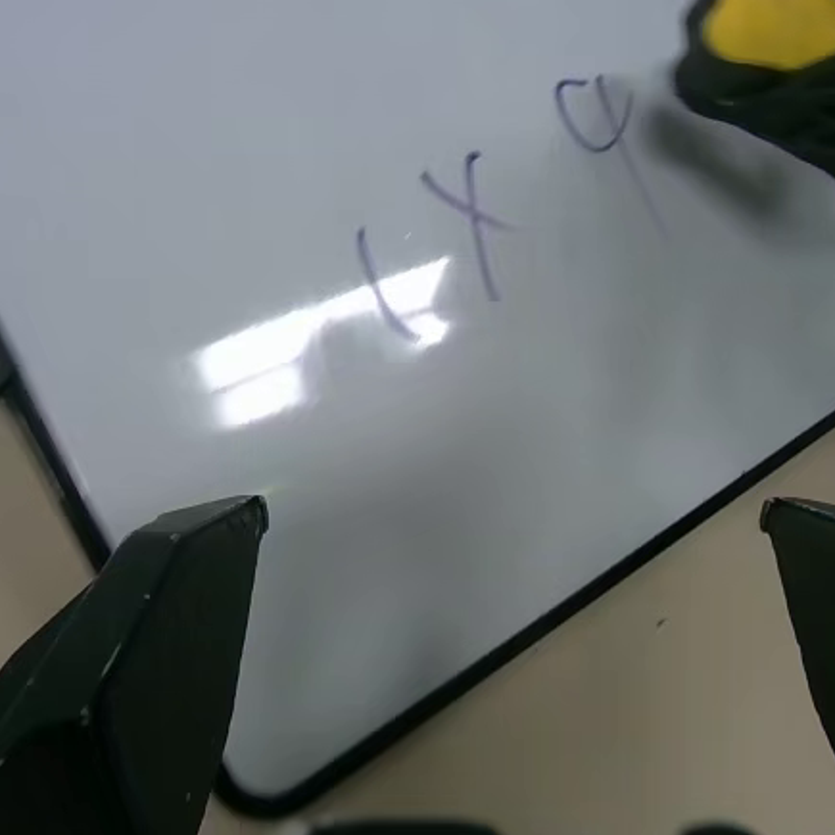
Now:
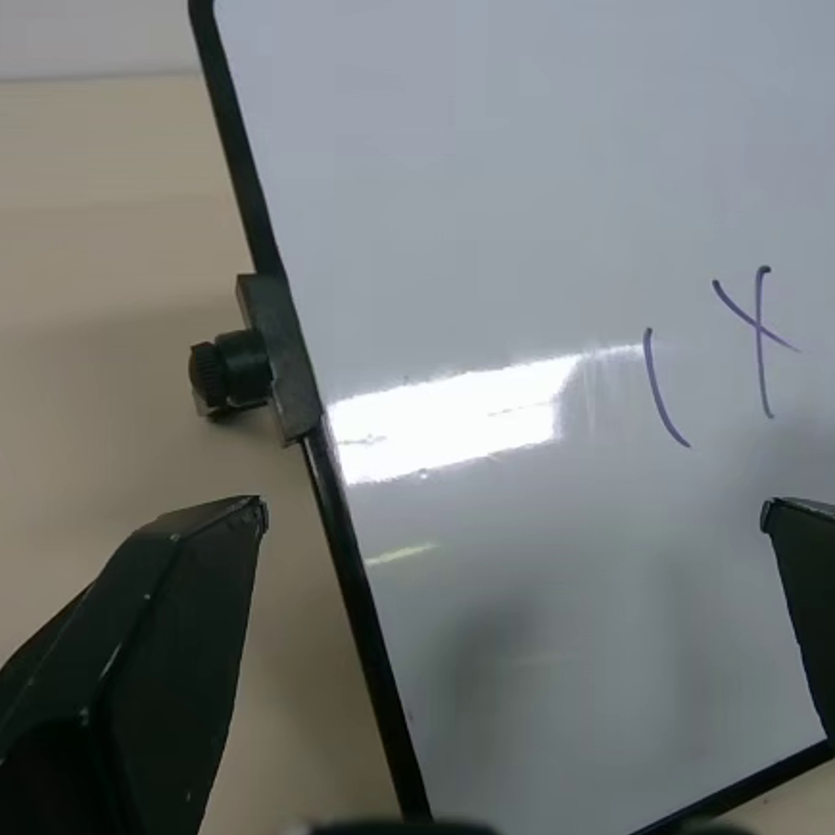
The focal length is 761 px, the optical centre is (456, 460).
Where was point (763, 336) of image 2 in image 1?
[480, 222]
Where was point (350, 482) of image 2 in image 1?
[63, 430]
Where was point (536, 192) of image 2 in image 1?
[218, 103]
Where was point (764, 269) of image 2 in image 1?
[473, 155]
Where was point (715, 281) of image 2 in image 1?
[423, 174]
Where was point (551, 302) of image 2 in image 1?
[252, 215]
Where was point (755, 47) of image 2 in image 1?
out of view
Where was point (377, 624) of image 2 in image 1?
hidden
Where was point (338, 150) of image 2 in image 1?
out of view
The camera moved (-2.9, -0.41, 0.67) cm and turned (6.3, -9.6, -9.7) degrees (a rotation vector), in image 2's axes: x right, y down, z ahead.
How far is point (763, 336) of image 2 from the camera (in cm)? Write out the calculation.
In image 1: (480, 222)
Lens distortion: small
With the camera's turn undone = (480, 222) rotated by (-6.3, 9.6, 9.7) degrees = (640, 325)
Parallax in x = 640 - 763 = -123 px
Pixels from centre = 640 - 456 = 184 px
Depth = (focal length * move right - pixels from centre * move ahead) / parallax = (761 * (-2.9) - 184 * 0.67) / (-123) = (-2206.9 - 123.28) / (-123) = -2330.18 / (-123) = 18.9 cm
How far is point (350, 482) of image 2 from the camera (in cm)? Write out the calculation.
In image 1: (63, 430)
Lens distortion: small
With the camera's turn undone = (63, 430) rotated by (-6.3, 9.6, 9.7) degrees = (216, 462)
Parallax in x = 216 - 350 = -134 px
Pixels from centre = 216 - 456 = -240 px
Depth = (focal length * move right - pixels from centre * move ahead) / parallax = (761 * (-2.9) - (-240) * 0.67) / (-134) = (-2206.9 - (-160.8)) / (-134) = -2046.1 / (-134) = 15.3 cm
